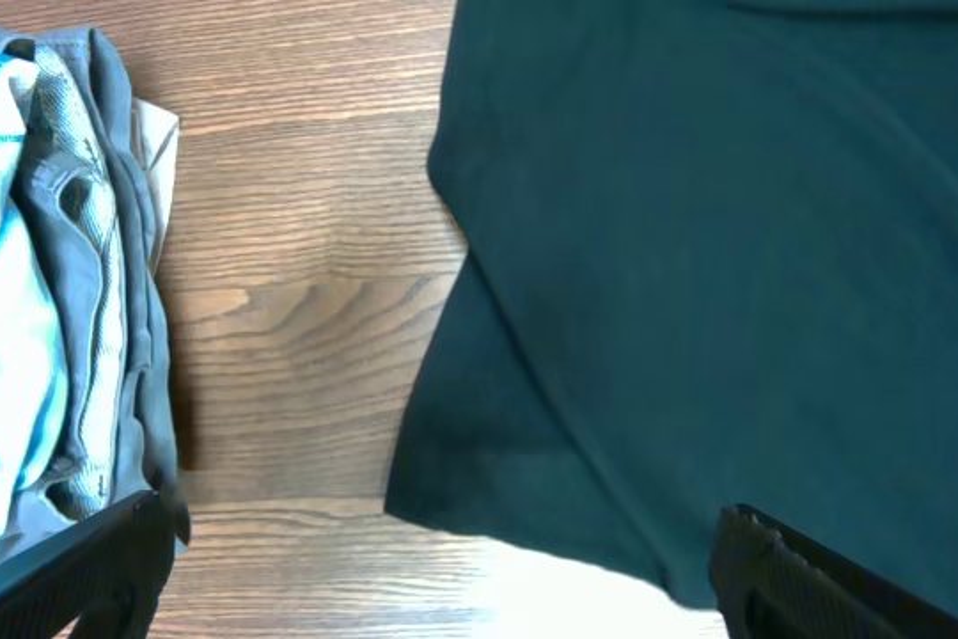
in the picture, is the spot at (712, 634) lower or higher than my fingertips lower
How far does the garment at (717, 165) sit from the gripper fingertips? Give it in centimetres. 28.2
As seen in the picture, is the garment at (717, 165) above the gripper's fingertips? yes
